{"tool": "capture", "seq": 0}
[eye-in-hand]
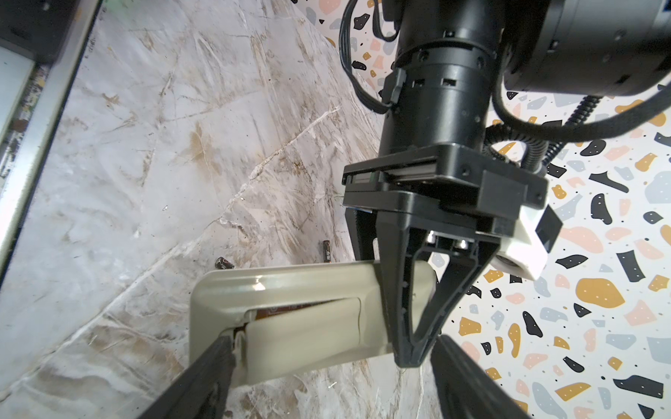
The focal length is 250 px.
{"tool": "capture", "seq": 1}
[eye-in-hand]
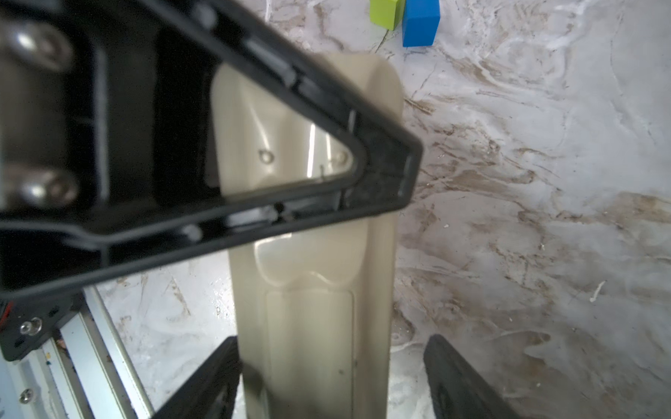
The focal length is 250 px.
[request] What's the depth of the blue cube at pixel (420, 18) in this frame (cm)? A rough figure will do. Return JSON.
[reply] {"value_cm": 23}
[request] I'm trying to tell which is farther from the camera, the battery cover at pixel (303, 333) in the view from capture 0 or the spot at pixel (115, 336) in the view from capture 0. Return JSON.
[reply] {"value": "spot at pixel (115, 336) in the view from capture 0"}
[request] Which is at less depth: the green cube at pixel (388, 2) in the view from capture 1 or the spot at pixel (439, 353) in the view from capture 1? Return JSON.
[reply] {"value": "spot at pixel (439, 353) in the view from capture 1"}
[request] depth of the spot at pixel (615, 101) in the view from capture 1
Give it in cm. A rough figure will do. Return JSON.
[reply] {"value_cm": 22}
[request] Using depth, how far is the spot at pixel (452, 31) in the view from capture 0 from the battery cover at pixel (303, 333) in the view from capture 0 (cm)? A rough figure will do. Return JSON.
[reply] {"value_cm": 15}
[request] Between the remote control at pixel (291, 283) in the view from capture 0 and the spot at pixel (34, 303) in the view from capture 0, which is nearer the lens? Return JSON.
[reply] {"value": "remote control at pixel (291, 283) in the view from capture 0"}
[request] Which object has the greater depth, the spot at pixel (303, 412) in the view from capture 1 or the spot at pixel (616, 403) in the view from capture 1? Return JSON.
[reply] {"value": "spot at pixel (616, 403) in the view from capture 1"}
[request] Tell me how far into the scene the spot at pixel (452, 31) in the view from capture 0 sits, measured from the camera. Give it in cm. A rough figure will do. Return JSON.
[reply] {"value_cm": 12}
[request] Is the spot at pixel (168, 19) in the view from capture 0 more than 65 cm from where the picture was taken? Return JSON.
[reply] {"value": false}
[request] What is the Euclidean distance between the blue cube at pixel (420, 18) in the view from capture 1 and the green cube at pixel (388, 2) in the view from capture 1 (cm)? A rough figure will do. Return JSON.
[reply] {"value_cm": 4}
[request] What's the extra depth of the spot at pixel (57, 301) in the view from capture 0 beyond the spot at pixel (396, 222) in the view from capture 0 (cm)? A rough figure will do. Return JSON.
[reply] {"value_cm": 6}
